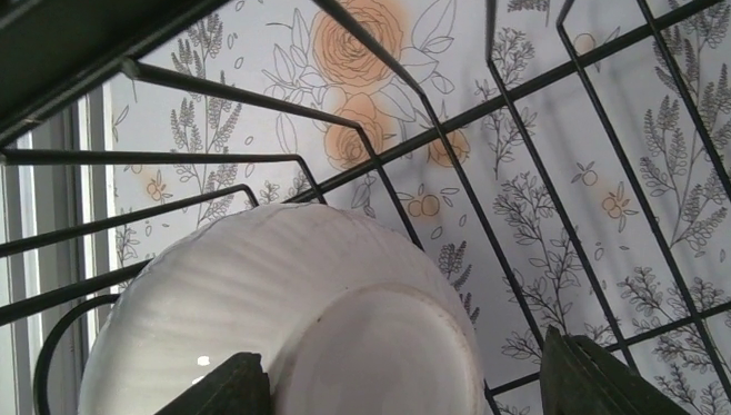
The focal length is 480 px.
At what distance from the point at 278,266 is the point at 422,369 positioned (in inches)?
1.55

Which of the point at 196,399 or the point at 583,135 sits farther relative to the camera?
the point at 583,135

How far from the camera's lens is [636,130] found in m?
0.178

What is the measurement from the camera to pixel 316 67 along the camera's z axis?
207mm

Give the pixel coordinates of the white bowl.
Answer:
[287, 348]

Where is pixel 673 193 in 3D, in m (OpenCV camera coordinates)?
(0.119, -0.006, 0.177)

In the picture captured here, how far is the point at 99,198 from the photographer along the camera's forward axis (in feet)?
0.784

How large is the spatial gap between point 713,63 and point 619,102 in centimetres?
3.5

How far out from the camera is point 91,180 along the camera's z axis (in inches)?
9.41

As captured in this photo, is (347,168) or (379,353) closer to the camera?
(379,353)

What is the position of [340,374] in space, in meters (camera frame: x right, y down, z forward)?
(-0.005, 0.034, 0.097)

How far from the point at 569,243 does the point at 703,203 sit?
5.2 centimetres

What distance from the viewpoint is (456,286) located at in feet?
0.659

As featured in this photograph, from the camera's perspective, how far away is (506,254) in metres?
0.195

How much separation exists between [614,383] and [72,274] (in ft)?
0.843

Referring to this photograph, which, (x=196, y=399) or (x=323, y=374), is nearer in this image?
(x=196, y=399)

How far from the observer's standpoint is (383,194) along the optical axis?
0.205 m

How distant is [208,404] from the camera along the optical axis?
69 mm
